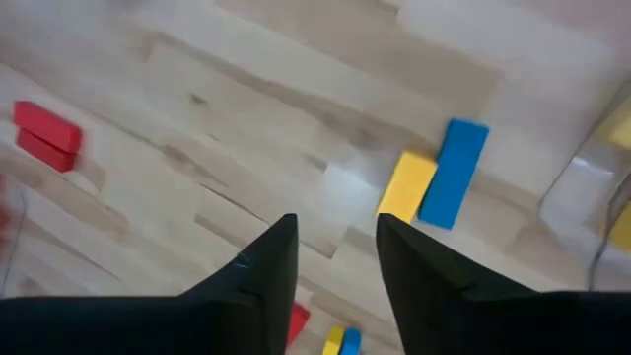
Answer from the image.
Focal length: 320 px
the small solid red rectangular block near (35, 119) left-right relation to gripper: left
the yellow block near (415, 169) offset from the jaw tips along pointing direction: 147 millimeters
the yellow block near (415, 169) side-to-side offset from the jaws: right by 70 millimeters
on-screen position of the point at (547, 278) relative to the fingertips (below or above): below
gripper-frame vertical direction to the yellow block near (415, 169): down
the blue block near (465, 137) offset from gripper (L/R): right by 110 millimeters
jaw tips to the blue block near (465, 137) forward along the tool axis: 154 millimeters
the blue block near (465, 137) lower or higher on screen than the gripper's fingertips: higher
